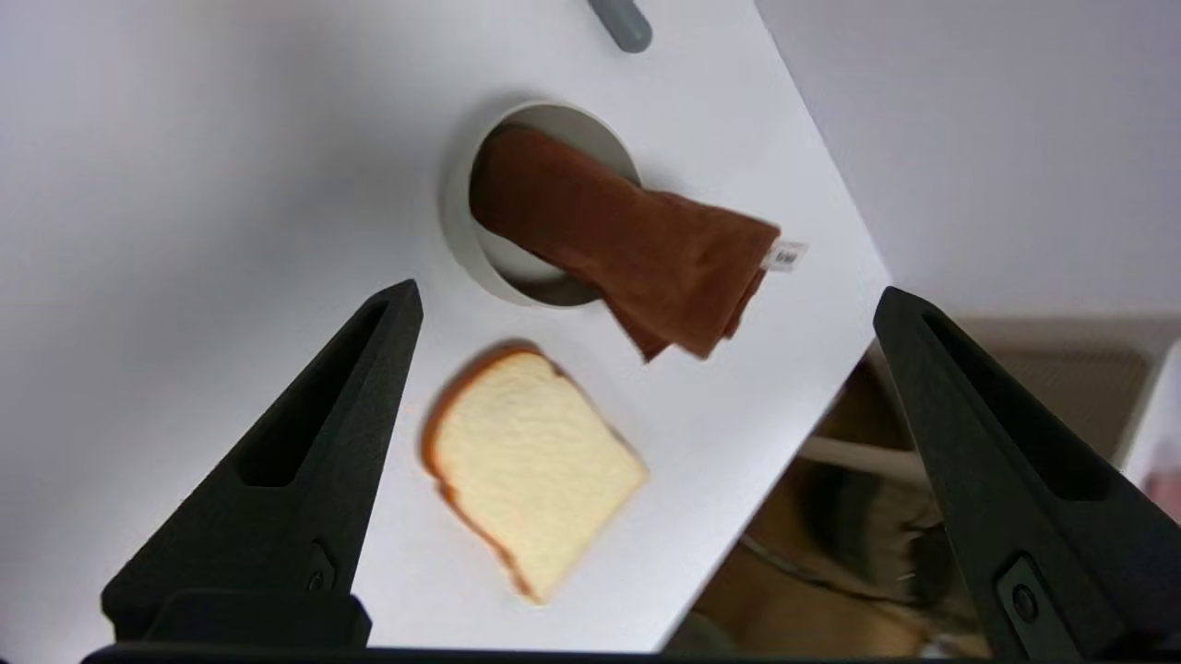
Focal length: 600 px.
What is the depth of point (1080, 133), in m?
0.434
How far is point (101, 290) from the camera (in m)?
0.272
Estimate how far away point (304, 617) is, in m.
0.061
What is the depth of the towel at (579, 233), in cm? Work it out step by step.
Actual size ≈ 17.0 cm
Edge pixels: (470, 184), (746, 308)
Apparent size = √((746 − 470)² + (308 − 184)²) = 303 px
Depth = focal length × actual size / apparent size = 600 × 17.0 / 303 = 33.7 cm
